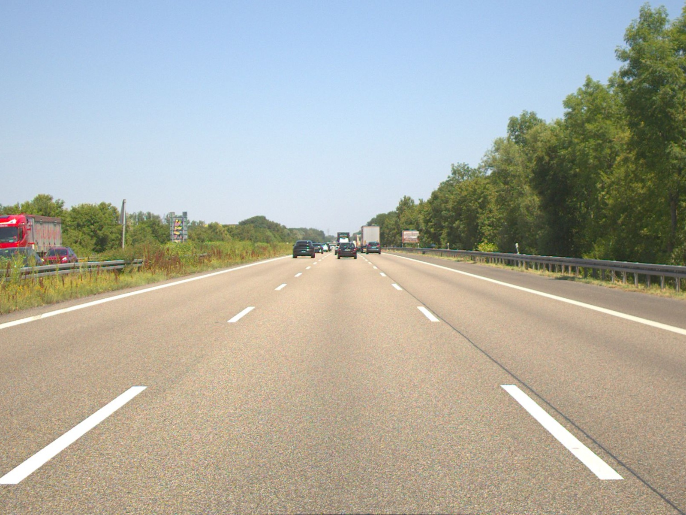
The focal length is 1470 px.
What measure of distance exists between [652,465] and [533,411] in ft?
10.1

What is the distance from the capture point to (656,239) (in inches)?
2157

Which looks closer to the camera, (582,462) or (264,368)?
(582,462)

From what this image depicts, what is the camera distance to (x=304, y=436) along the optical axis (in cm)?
1124

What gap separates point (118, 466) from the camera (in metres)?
9.79

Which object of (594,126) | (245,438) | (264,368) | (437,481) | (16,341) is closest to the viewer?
(437,481)

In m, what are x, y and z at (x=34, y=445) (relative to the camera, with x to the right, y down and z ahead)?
(-2.27, 1.37, 10.85)

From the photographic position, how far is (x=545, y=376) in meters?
16.1

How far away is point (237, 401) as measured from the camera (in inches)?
537

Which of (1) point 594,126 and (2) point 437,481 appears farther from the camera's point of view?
(1) point 594,126

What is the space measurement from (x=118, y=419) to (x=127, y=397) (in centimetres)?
153

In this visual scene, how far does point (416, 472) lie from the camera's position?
9499mm

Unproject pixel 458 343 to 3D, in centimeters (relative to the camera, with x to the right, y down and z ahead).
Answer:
(166, 123, 2117)

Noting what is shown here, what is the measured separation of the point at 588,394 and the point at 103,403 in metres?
4.62

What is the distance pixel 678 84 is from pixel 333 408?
4054 cm

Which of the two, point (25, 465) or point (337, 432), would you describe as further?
point (337, 432)

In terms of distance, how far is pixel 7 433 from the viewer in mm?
11320

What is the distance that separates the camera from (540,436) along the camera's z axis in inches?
444

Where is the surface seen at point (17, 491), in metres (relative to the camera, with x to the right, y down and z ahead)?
(-1.94, 1.39, 8.79)

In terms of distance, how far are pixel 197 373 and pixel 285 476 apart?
7.24 m

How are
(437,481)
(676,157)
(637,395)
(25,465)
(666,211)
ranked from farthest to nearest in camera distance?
(666,211), (676,157), (637,395), (25,465), (437,481)

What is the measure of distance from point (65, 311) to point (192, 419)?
1838 cm

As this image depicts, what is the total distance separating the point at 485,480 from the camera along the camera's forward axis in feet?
30.5
